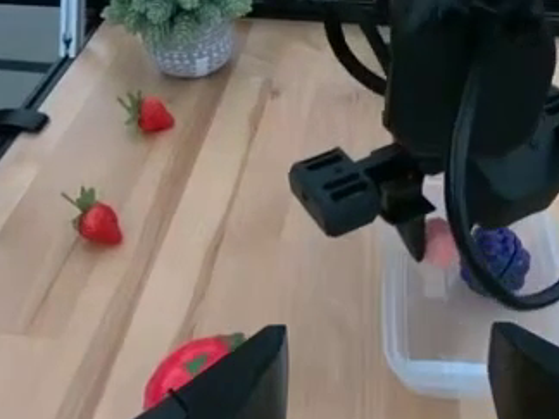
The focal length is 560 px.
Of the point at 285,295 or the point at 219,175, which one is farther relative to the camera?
the point at 219,175

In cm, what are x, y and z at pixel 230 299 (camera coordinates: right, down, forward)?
(-3.6, 6.7, 42.0)

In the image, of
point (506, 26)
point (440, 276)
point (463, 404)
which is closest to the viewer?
point (506, 26)

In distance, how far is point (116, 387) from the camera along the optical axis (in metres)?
0.377

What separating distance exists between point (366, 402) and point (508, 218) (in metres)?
0.159

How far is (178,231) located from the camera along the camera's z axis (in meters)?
0.471

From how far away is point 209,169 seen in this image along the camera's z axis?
522mm

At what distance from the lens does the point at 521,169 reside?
0.261m

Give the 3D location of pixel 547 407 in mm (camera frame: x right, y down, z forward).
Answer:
(39, 29, 76)

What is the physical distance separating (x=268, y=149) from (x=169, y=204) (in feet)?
0.354

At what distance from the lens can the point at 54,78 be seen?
0.645 meters

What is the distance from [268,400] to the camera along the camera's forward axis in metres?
0.084

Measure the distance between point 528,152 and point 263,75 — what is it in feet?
1.325

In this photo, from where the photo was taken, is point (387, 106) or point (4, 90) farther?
point (4, 90)

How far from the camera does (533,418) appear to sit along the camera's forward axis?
80 mm

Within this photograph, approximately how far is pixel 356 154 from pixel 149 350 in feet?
0.843

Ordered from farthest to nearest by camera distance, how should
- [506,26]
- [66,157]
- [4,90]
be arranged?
[4,90] > [66,157] > [506,26]

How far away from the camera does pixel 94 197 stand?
474 millimetres

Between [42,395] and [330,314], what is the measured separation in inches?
7.94

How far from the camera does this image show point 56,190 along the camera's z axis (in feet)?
1.696

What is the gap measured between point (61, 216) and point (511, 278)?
36.7cm

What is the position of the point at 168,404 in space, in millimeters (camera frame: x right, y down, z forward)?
(-14, 25, 71)
